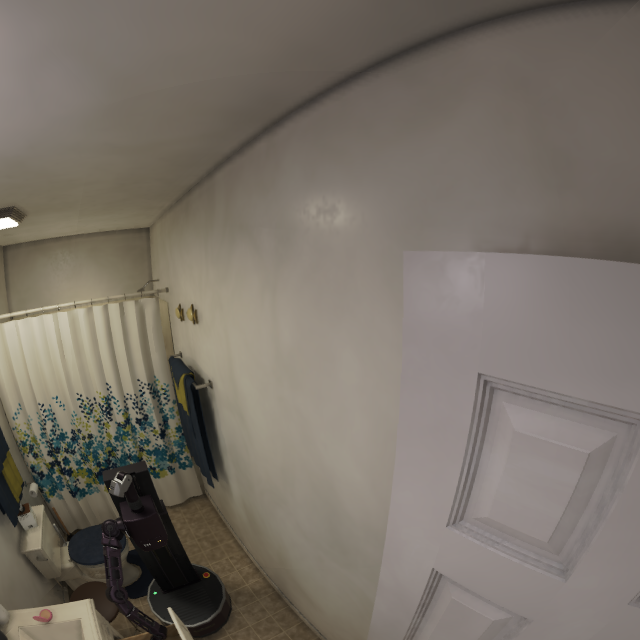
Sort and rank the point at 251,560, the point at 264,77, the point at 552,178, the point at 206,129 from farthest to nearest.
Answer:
1. the point at 251,560
2. the point at 206,129
3. the point at 264,77
4. the point at 552,178

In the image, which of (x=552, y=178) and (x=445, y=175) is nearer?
(x=552, y=178)

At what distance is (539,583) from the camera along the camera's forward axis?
232 millimetres

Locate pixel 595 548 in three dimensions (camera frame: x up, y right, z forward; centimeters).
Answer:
(-24.7, 29.7, 18.3)

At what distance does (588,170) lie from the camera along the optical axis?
26.2 centimetres

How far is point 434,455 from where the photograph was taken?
0.363 metres

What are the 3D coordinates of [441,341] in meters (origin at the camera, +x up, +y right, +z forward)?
(-0.024, 0.136, 0.338)

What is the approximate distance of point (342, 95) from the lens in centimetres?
56.1

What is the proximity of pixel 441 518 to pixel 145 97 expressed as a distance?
95.0 cm

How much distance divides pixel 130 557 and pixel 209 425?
145.4 cm

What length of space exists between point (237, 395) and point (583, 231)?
1282 millimetres

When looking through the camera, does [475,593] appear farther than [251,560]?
No

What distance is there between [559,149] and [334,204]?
45.4 cm

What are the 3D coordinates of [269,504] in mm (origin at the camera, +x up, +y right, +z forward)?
(-839, -230, 1265)

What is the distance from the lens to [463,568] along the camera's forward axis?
0.329 m

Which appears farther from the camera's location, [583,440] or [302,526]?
[302,526]

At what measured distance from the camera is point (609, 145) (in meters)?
0.229

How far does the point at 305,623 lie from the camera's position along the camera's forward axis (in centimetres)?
133.6

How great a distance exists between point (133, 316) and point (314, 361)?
1790 mm

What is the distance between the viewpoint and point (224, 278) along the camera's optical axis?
1.195 metres

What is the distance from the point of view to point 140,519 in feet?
3.401

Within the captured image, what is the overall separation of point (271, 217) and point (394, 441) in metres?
0.657

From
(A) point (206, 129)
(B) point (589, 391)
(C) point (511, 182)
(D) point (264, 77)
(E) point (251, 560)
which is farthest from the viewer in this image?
(E) point (251, 560)
